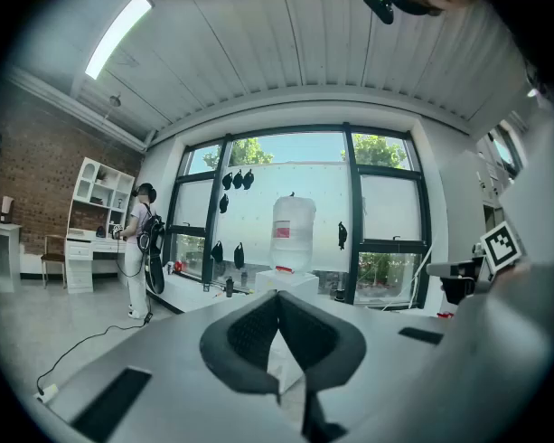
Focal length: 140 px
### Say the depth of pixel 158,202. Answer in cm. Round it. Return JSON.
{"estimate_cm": 180}

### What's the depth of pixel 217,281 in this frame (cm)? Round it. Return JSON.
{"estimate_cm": 166}

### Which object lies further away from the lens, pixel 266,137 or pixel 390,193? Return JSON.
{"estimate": "pixel 266,137"}

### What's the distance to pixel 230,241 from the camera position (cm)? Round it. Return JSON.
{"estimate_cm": 168}

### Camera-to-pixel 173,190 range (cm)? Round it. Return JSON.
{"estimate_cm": 203}

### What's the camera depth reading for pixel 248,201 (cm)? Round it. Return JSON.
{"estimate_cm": 170}

